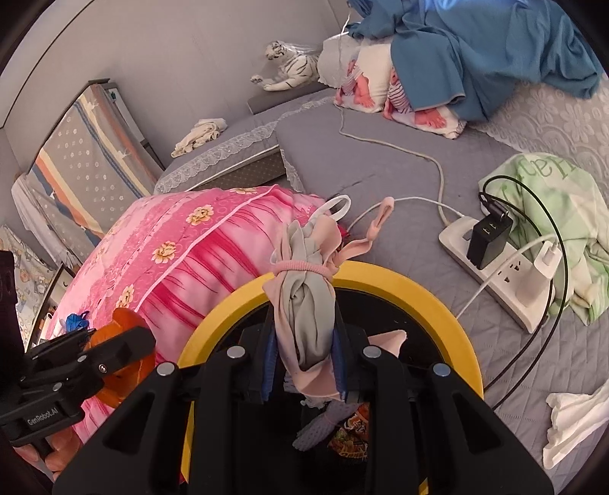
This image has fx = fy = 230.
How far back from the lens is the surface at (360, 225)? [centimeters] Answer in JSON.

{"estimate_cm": 40.3}

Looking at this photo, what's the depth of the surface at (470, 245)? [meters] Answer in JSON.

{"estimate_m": 0.236}

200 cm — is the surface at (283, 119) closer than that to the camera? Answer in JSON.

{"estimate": true}

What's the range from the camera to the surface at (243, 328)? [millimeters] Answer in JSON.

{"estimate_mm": 234}

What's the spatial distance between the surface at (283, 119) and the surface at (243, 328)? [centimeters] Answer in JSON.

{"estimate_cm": 127.0}

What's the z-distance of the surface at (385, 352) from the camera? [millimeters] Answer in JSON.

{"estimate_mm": 79}

